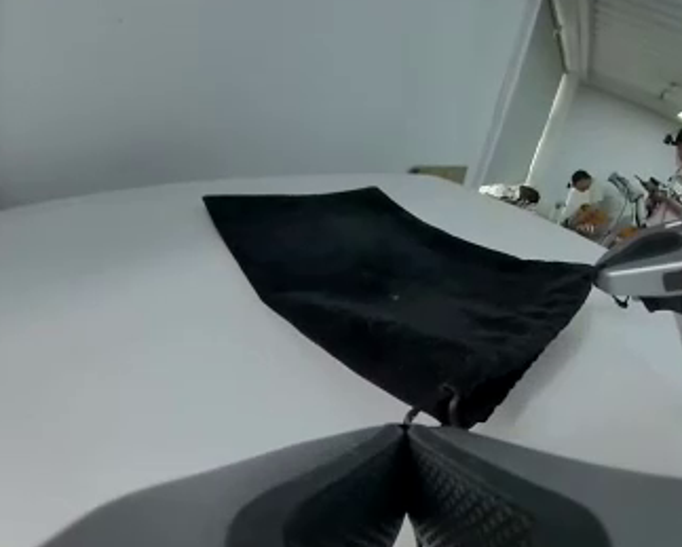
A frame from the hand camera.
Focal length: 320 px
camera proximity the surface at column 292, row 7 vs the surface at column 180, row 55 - the surface at column 180, row 55
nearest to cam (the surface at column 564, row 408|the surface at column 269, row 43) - the surface at column 564, row 408
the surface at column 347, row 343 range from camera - 7.6 in
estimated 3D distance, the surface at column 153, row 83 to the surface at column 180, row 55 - 2.3 in
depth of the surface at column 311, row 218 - 14.2 in
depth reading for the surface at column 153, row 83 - 15.8 in
